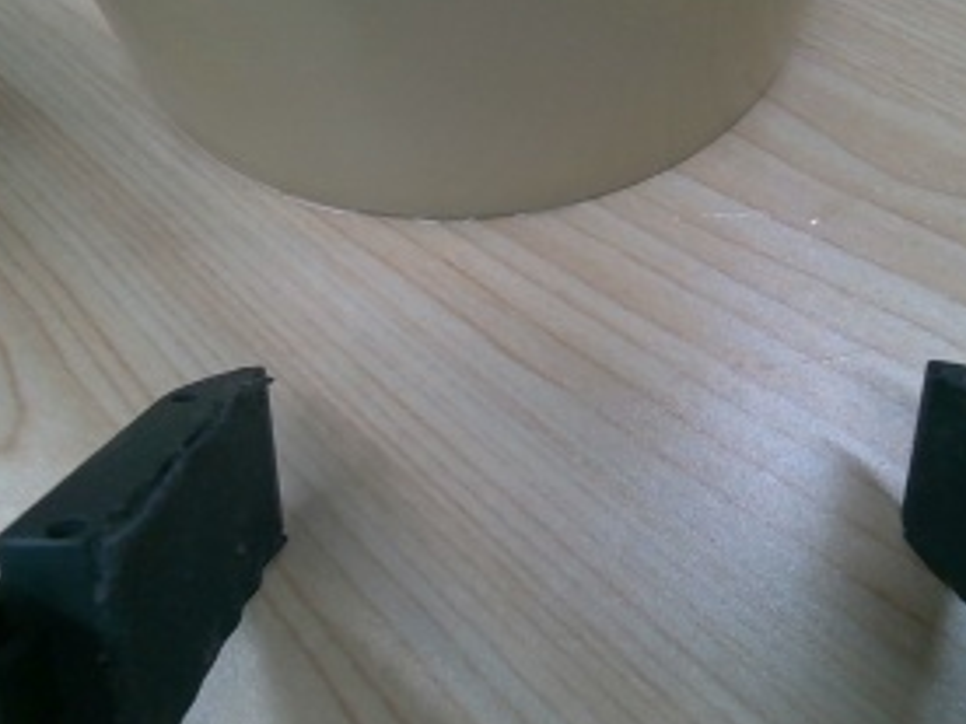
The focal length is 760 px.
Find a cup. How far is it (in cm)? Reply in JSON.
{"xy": [428, 71], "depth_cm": 9.7}
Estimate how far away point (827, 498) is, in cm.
10.1
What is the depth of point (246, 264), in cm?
12.0
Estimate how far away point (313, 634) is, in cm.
9.3
